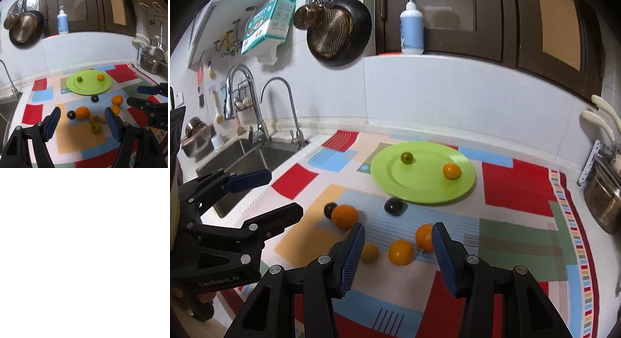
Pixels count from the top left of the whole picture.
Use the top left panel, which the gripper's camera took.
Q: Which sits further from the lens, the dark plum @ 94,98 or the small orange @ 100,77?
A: I'd go with the small orange.
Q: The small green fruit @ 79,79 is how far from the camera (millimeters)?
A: Around 381 millimeters.
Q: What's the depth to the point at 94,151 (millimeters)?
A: It's roughly 141 millimeters from the lens.
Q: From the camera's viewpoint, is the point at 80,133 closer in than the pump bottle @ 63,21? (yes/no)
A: Yes
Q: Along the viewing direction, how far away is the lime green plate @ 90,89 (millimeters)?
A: About 344 millimeters.
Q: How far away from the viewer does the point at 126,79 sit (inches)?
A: That's 15.6 inches.
